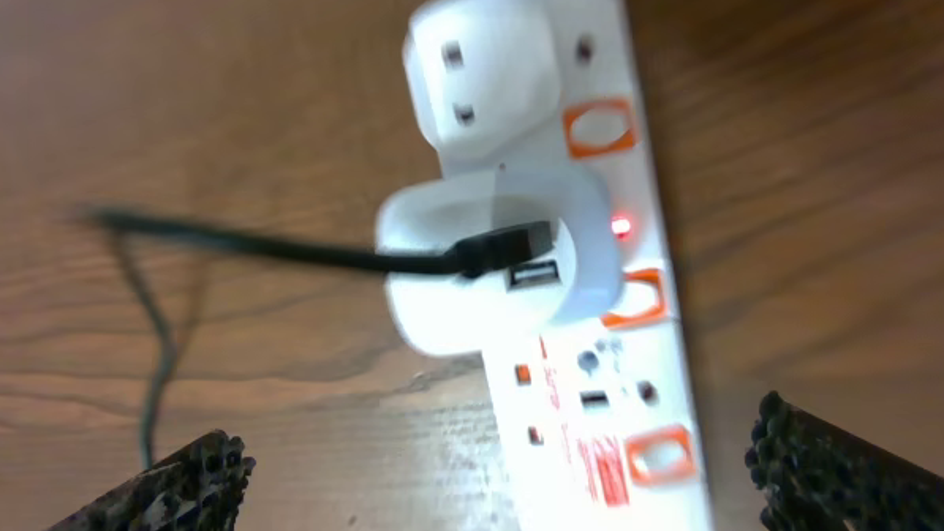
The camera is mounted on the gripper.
### Compute the lateral displacement of the small red light from the center of the fingertips.
right by 4.7 centimeters

### Would moving the gripper 5 centimeters in its pointing direction leave it still before the small red light? Write 1 for yes and 0 for no.
1

### What left/right and up/down correction puts the white adapter at (478, 49) dead ahead of the jaws?
right by 0.0 centimeters, up by 6.8 centimeters

